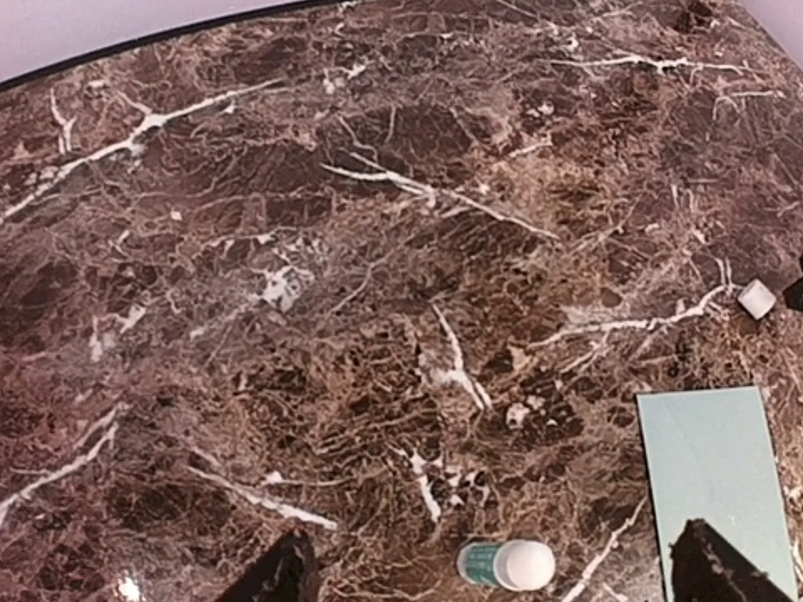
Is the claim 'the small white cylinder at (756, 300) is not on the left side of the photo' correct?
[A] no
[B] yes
B

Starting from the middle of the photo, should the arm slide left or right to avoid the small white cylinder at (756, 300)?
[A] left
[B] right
A

